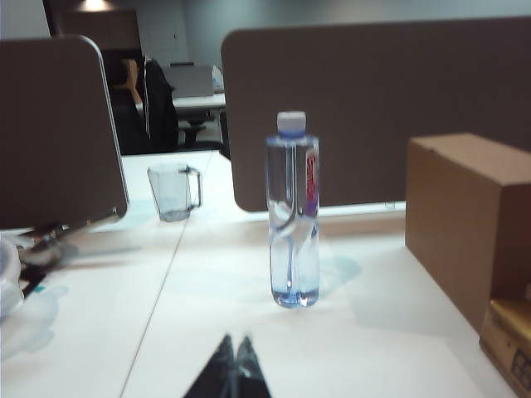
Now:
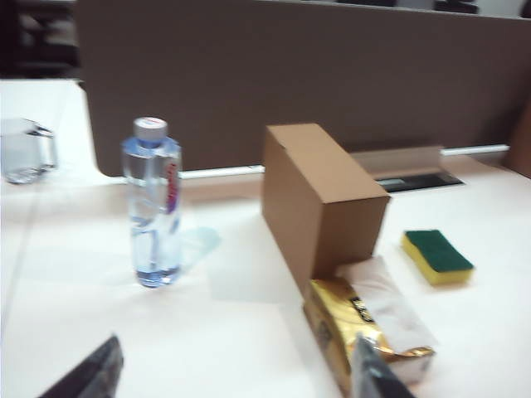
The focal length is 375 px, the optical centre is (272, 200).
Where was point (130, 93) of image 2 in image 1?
[269, 127]
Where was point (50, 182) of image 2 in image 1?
[195, 219]
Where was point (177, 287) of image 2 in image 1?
[317, 310]
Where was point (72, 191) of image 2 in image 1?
[213, 226]
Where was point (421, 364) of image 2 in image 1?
out of view
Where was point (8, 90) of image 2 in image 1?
[167, 161]
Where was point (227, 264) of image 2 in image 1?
[372, 291]
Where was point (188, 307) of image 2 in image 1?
[330, 330]
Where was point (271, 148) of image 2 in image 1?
[416, 159]
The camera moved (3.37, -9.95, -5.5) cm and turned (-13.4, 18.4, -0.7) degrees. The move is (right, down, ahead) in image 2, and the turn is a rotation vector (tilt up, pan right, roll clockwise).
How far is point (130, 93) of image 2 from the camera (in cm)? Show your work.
Same point in image 1: (269, 127)
Lens distortion: small
With the camera's turn undone = (269, 127) rotated by (13.4, -18.4, 0.7) degrees = (139, 21)
Disparity in y = 21 − 93 = -72 px
Pixels from centre = 21 − 200 = -179 px
Depth = (focal length × move down − pixels from centre × move ahead) / disparity = (375 × (-9.95) − (-179) × (-5.5)) / (-72) = (-3731.25 − 984.5) / (-72) = -4715.75 / (-72) = 65.5 cm
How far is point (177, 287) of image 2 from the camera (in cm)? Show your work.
Same point in image 1: (317, 310)
Lens distortion: small
With the camera's turn undone = (317, 310) rotated by (13.4, -18.4, 0.7) degrees = (195, 219)
Disparity in y = 219 − 287 = -68 px
Pixels from centre = 219 − 200 = 19 px
Depth = (focal length × move down − pixels from centre × move ahead) / disparity = (375 × (-9.95) − 19 × (-5.5)) / (-68) = (-3731.25 − (-104.5)) / (-68) = -3626.75 / (-68) = 53.3 cm
